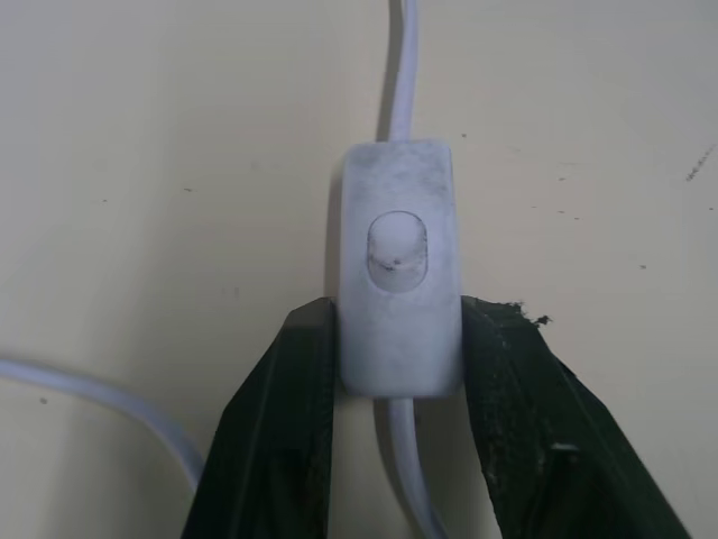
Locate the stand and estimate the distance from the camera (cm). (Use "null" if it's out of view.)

null

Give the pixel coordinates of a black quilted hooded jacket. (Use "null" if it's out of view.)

null

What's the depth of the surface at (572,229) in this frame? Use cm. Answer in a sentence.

Seen from the camera, the surface at (572,229) lies at a depth of 10.5 cm.

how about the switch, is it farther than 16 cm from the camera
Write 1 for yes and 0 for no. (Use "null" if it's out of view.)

0

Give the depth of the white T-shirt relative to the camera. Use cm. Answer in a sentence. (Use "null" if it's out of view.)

null

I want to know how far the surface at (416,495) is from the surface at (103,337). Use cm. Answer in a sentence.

The Euclidean distance from the surface at (416,495) to the surface at (103,337) measures 7.7 cm.

